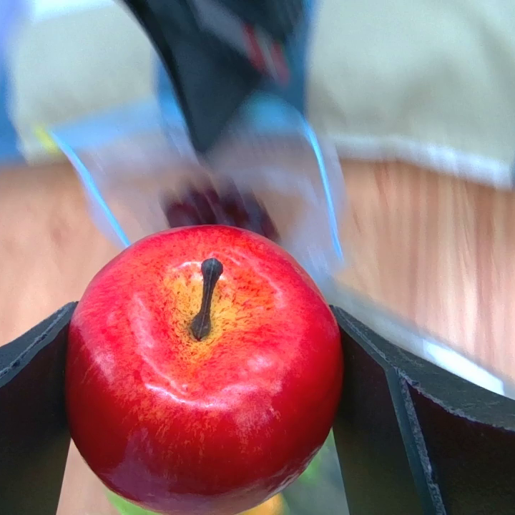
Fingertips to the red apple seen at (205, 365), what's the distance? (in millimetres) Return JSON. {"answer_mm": 44}
